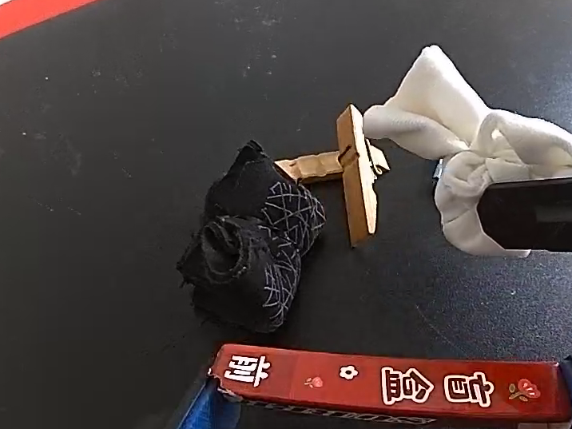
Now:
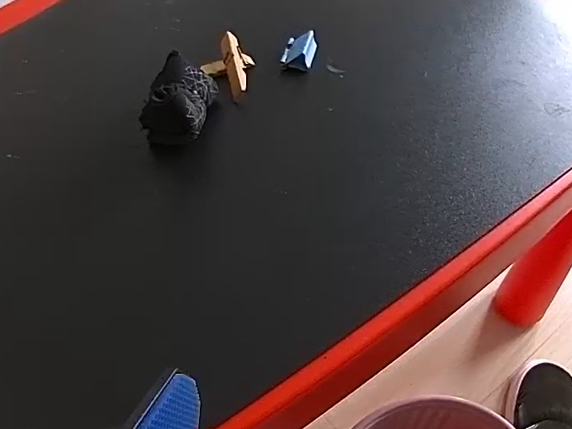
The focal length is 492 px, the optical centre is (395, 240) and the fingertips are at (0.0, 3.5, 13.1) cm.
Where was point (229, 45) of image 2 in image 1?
[352, 133]
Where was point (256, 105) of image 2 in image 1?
[387, 257]
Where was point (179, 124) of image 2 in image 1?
[250, 312]
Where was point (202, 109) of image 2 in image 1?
[294, 272]
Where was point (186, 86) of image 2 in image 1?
[268, 226]
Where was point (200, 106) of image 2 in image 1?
[291, 268]
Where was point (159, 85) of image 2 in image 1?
[219, 210]
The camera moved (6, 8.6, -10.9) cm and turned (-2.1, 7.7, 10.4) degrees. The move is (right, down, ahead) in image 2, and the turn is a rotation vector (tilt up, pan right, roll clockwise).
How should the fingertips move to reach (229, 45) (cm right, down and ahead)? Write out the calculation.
Match in image 1: (352, 133)
Lens distortion: too large to triangulate
Estimated depth ≈ 29.5 cm
Right of the camera ≈ -11.0 cm
Down from the camera ≈ -12.9 cm
From the fingertips = (right, down, depth) − fingertips = (-11.0, -12.9, 29.5) − (0.0, 3.5, 13.1) = (-11.0, -16.4, 16.4) cm
Between the fingers? no
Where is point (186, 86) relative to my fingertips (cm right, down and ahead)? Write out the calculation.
Match in image 1: (268, 226)
Lens distortion: too large to triangulate
Estimated depth ≈ 25.2 cm
Right of the camera ≈ -11.9 cm
Down from the camera ≈ -8.7 cm
From the fingertips = (right, down, depth) − fingertips = (-11.9, -8.7, 25.2) − (0.0, 3.5, 13.1) = (-11.9, -12.2, 12.1) cm
Between the fingers? no
